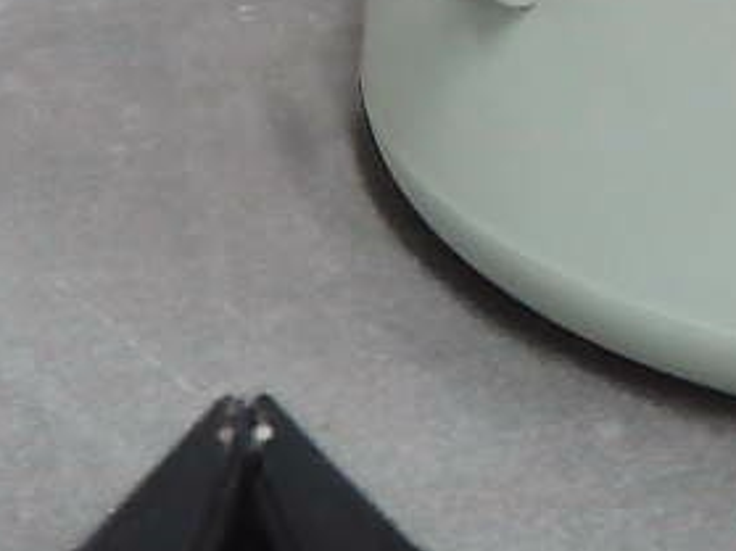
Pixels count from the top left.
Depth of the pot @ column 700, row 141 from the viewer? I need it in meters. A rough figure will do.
I'd estimate 0.24 meters.
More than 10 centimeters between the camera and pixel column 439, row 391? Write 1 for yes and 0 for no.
1
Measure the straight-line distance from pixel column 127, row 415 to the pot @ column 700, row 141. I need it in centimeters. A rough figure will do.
About 15 centimeters, straight-line.
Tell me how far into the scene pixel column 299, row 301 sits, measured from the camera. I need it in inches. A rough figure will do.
Estimated at 13 inches.
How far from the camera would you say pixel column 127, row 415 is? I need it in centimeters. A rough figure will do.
29 centimeters from the camera.
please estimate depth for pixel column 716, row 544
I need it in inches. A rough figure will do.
Around 11 inches.
